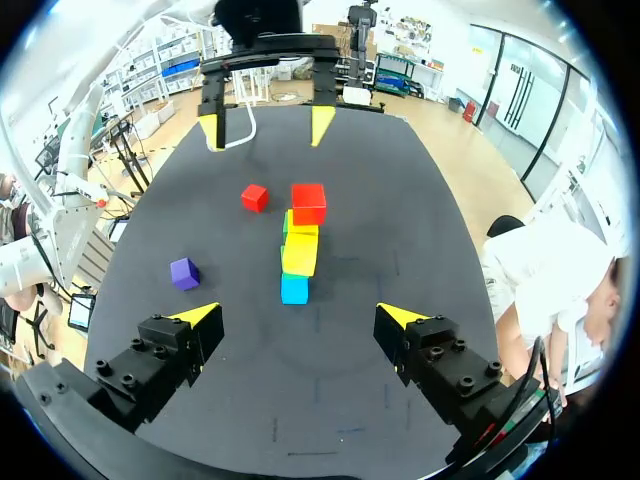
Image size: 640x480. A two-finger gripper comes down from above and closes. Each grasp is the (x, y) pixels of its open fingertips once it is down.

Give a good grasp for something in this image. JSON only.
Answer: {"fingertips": [[266, 220], [343, 214]]}

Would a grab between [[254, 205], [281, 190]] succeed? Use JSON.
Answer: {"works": false, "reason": "finger_hits_object"}

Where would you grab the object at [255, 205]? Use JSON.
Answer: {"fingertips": [[242, 209], [269, 194]]}

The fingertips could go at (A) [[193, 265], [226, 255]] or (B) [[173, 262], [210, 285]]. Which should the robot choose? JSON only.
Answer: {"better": "B", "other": "finger_hits_object"}

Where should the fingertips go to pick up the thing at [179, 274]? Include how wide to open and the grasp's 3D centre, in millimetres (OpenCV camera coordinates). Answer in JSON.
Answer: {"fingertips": [[170, 285], [206, 269]], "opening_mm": 61, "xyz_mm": [-164, 62, 256]}

